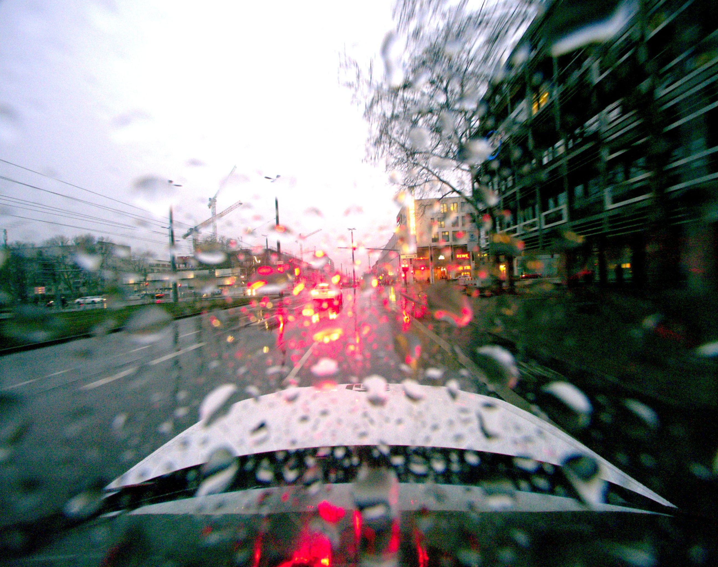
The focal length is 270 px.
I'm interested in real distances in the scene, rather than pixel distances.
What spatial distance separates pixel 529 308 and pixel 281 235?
28001 mm

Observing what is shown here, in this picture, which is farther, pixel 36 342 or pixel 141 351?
pixel 36 342

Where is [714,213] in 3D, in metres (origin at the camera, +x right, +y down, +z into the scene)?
(12.89, -2.49, 9.89)

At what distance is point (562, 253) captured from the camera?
1924 cm

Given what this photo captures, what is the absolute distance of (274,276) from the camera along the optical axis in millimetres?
32704

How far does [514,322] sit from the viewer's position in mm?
8477

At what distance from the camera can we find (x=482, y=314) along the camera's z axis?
10.7 m

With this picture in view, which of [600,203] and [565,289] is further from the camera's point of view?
[565,289]

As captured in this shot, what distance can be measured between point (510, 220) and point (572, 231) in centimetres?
920

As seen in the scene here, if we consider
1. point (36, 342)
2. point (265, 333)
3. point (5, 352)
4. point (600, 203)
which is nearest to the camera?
point (5, 352)

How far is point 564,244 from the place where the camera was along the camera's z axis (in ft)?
62.3

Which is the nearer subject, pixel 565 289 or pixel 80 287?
pixel 565 289

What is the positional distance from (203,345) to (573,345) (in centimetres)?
895

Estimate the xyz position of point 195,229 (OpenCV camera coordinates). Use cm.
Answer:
(-1108, -342, 1769)

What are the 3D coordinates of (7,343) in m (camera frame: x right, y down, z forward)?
(-10.37, 1.78, 7.82)

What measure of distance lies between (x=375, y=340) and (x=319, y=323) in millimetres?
11609

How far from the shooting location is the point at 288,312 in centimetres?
3332

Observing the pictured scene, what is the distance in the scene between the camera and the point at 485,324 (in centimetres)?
868

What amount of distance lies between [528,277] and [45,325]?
2525 inches

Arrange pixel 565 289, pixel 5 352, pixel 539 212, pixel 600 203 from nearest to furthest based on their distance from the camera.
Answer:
pixel 5 352, pixel 600 203, pixel 565 289, pixel 539 212

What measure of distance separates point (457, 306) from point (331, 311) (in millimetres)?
8477

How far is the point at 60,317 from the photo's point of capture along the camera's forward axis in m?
17.3

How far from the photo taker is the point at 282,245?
32747 millimetres
